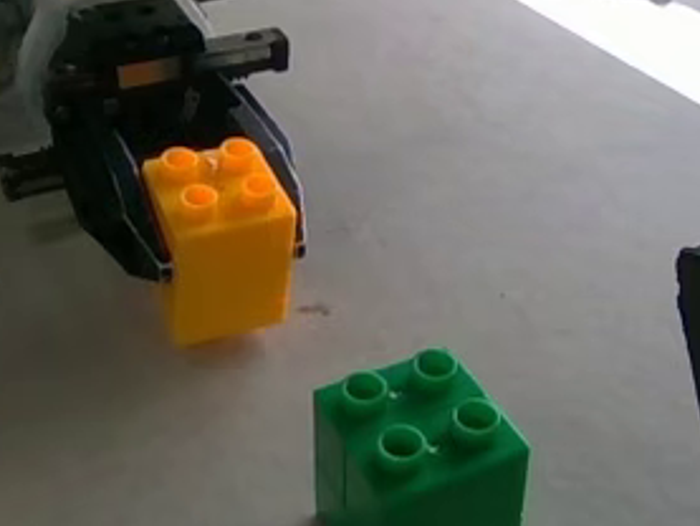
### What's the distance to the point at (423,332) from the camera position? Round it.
Approximately 27cm.

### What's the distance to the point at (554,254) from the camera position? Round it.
Approximately 30cm.

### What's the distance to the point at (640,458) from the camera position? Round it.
Approximately 24cm.

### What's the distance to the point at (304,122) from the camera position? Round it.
Approximately 36cm.

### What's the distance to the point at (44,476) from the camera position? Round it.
Approximately 23cm.

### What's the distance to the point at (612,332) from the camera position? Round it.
Approximately 27cm.

